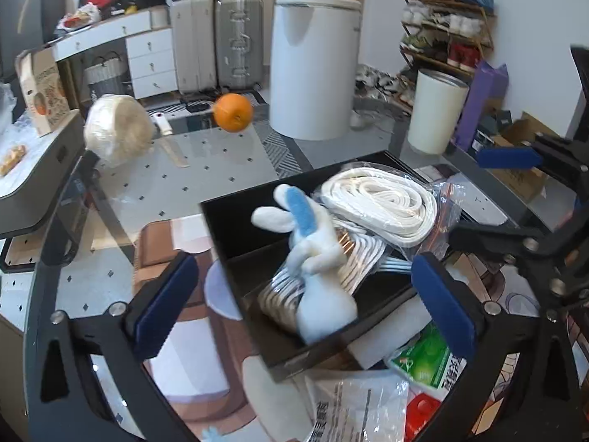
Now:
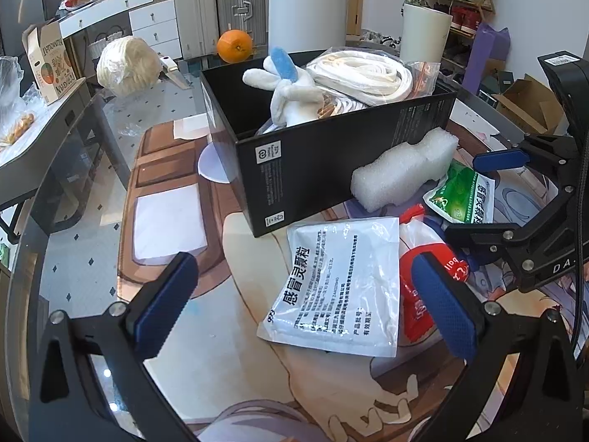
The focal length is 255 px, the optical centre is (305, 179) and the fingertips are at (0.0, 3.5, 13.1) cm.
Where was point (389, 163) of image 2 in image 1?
[408, 315]
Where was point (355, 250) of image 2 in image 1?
[369, 402]
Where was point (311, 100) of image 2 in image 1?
[334, 266]
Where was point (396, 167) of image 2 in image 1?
[414, 324]
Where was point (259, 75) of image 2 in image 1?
[272, 218]
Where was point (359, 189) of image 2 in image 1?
[376, 343]
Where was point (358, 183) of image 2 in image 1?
[376, 339]
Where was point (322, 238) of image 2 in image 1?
[339, 391]
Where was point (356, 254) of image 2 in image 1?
[370, 406]
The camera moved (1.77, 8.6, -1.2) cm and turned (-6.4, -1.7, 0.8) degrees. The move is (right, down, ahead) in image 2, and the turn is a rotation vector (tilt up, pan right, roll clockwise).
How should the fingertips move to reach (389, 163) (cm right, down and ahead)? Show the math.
Same point in image 1: (408, 315)
Lens distortion: too large to triangulate
Depth ~ 16.0 cm
Right of the camera ~ 5.5 cm
Down from the camera ~ -1.0 cm
Offset = (right, down, depth) - fingertips = (5.5, -1.0, 16.0) - (0.0, 3.5, 13.1) = (5.5, -4.5, 2.9) cm
If I closed now, would that point be between the fingertips? no
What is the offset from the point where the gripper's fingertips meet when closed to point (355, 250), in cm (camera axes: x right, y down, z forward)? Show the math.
Same point in image 1: (369, 402)
Lens distortion: too large to triangulate
Depth ~ 13.4 cm
Right of the camera = (x - centre x) * depth / focal length = (355 - 305) * 13.4 / 255 = 2.6 cm
Down from the camera = (y - centre y) * depth / focal length = (250 - 179) * 13.4 / 255 = 3.7 cm
Offset = (right, down, depth) - fingertips = (2.6, 3.7, 13.4) - (0.0, 3.5, 13.1) = (2.6, 0.2, 0.3) cm
If I closed now, would that point be between the fingertips? maybe
